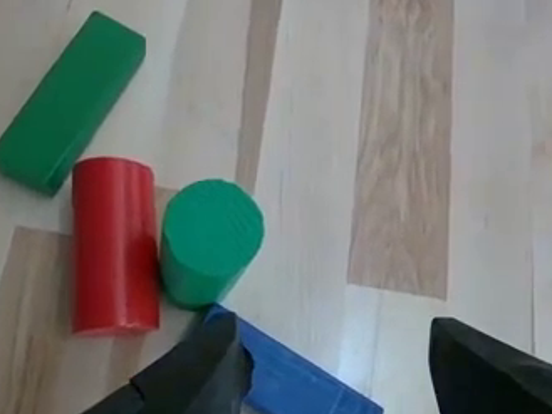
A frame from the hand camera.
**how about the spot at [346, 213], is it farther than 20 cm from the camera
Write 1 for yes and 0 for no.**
1

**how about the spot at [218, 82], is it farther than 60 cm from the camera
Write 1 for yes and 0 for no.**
0

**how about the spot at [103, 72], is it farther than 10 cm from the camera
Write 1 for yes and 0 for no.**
1

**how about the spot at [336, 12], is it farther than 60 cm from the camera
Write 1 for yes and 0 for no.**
0

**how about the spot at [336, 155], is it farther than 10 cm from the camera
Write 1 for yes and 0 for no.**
1

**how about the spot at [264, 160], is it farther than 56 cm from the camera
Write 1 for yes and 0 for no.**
0

